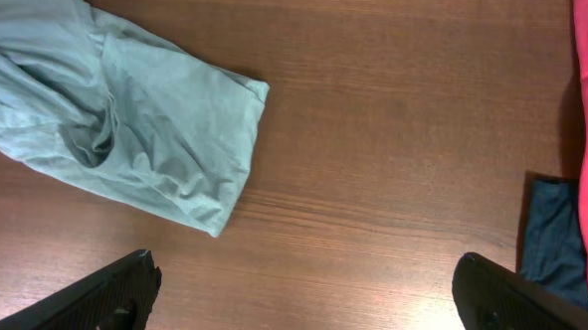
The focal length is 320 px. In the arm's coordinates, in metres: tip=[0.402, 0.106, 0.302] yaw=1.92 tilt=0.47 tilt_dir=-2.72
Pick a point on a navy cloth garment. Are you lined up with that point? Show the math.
Navy cloth garment: at (553, 255)
Spot straight below the gripper: (315, 189)
Error right in the picture ≈ 0.282 m
Error up in the picture ≈ -0.074 m
Picture right, in the arm's axes = (cos(yaw), sin(yaw)) = (cos(1.92), sin(1.92)) = (-0.342, 0.940)
Picture up, in the arm's axes = (-sin(yaw), cos(yaw)) = (-0.940, -0.342)
Move = error right × picture right + error up × picture up = 0.282 × (-0.342, 0.940) + (-0.074) × (-0.940, -0.342) = (-0.027, 0.290) m
Target = tip + move = (0.402, 0.106) + (-0.027, 0.290) = (0.375, 0.396) m
Length of the move = √((-0.027)² + 0.290²) = 0.291 m
Lined up (within 0.02 m)? 0.291 ≥ 0.02, so no
